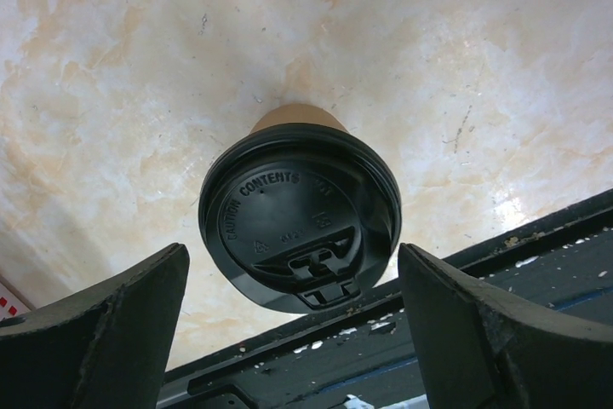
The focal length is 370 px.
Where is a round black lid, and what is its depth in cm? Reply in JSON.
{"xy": [300, 206], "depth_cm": 14.3}
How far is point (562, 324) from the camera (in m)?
0.070
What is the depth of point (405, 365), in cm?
34.4
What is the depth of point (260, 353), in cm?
35.3
